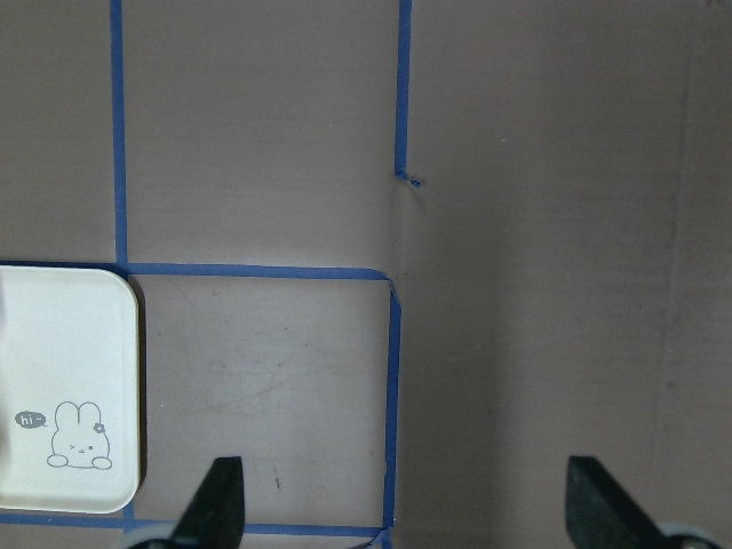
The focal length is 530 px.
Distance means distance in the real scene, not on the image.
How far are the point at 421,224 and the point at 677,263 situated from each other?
0.736ft

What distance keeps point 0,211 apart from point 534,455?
1.709ft

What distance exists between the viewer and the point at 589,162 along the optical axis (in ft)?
1.475

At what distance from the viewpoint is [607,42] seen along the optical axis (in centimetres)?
43.9

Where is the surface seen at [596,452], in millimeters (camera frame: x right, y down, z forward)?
(206, 159, 479)

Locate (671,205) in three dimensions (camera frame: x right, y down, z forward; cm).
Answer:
(25.9, -6.1, 45.3)

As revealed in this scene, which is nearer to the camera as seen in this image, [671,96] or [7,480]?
[671,96]

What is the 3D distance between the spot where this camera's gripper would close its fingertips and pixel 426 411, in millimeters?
325

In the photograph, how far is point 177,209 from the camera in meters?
0.460

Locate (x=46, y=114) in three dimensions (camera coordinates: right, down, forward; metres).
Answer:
(-0.276, -0.138, 0.452)

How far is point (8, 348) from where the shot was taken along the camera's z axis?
1.554 feet

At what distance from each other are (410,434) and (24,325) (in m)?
0.358

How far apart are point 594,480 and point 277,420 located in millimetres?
384

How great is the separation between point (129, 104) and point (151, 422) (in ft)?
0.920

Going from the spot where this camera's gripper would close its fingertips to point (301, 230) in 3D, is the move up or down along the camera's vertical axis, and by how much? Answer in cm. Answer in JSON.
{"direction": "up", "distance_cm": 9.8}

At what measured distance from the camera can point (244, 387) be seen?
477 mm

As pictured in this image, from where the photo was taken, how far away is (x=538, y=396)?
0.474 m

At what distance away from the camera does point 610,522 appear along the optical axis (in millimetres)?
120

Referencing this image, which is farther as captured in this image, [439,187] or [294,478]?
[294,478]

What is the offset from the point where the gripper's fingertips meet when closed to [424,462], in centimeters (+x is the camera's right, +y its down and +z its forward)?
(3.8, 11.2, 32.2)

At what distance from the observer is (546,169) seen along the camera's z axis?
451mm

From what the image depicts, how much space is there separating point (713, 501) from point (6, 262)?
0.672 metres

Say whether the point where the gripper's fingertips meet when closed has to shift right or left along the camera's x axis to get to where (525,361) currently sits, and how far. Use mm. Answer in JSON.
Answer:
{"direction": "right", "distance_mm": 126}

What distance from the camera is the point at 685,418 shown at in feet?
1.556

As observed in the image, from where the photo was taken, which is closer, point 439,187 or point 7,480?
point 439,187
